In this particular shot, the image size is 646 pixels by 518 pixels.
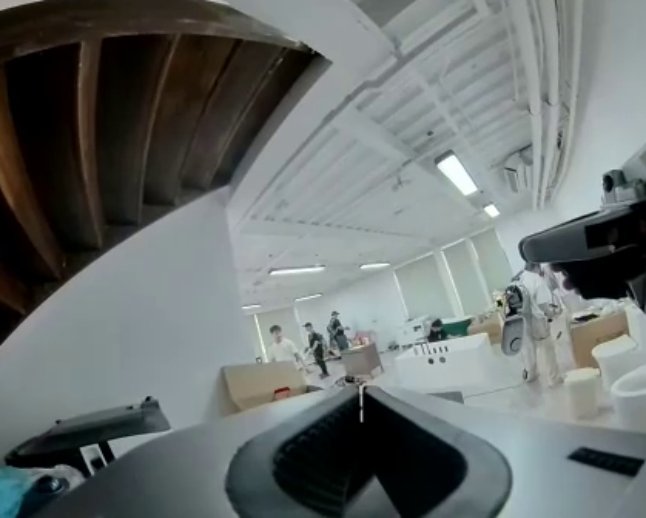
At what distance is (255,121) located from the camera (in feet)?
4.542

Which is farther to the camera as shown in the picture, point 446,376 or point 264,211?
point 446,376

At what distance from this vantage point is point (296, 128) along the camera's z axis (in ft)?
4.354

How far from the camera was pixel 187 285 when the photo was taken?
1.436 meters

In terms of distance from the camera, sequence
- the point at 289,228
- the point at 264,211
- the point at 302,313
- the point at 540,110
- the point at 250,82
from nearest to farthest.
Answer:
1. the point at 250,82
2. the point at 540,110
3. the point at 264,211
4. the point at 289,228
5. the point at 302,313

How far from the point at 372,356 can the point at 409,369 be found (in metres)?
1.607

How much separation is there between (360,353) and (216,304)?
411.4cm

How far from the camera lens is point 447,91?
4.701 ft

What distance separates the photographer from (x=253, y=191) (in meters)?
1.823

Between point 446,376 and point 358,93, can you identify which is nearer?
point 358,93

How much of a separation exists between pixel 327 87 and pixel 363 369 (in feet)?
16.808

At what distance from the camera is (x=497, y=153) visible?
236.0cm

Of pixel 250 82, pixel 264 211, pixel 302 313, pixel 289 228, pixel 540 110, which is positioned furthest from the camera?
pixel 302 313

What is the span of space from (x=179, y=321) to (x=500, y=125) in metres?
3.299

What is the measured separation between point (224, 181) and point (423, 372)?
3.736m

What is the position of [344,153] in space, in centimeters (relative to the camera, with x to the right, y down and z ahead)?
(17.5, -95.9, 201.7)

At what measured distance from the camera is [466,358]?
2.756 meters

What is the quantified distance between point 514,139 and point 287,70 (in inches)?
106.39

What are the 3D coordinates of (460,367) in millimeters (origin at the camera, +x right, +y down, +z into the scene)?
(1976, 1599, 2814)

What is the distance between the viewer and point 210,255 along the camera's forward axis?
5.356ft

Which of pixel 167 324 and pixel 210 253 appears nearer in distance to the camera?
pixel 167 324

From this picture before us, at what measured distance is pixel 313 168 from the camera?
2128 millimetres

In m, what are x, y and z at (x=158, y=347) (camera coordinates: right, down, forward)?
(-0.972, 0.490, 1.188)
